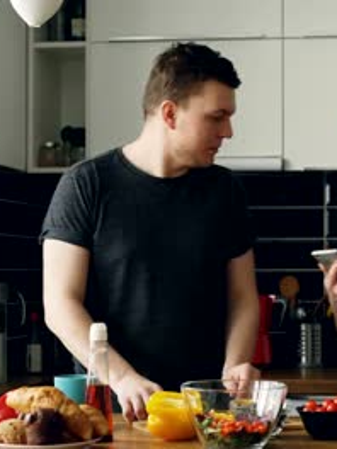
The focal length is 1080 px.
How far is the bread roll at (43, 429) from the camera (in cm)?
165.9
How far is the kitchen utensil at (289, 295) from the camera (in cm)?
403.1
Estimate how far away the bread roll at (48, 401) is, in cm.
170.3
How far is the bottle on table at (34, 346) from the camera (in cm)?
383.4
